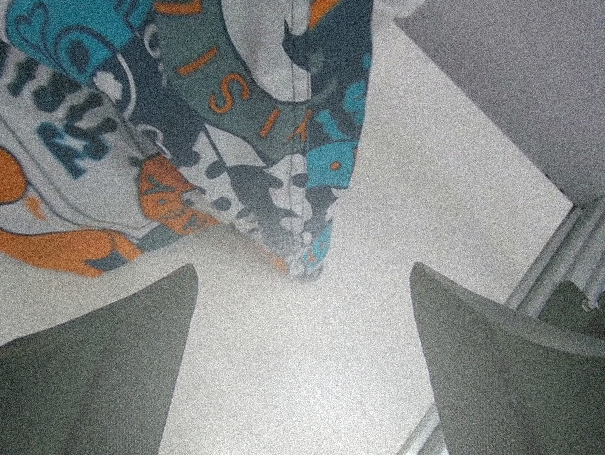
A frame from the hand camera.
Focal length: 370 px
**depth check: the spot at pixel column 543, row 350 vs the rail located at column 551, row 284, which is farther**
the rail located at column 551, row 284

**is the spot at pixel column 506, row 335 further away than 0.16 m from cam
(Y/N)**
N

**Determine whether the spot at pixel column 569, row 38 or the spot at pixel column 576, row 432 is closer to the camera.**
the spot at pixel column 576, row 432

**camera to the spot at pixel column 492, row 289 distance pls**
0.419 m

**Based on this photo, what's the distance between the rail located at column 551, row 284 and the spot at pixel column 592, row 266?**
0.091 m

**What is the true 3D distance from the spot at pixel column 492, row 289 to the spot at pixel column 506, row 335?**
0.383 m

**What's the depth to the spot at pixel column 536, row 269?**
0.454 m

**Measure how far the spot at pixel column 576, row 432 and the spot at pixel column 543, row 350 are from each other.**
0.013 m

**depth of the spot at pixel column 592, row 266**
0.483 m

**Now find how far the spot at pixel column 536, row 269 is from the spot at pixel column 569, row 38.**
0.315 m

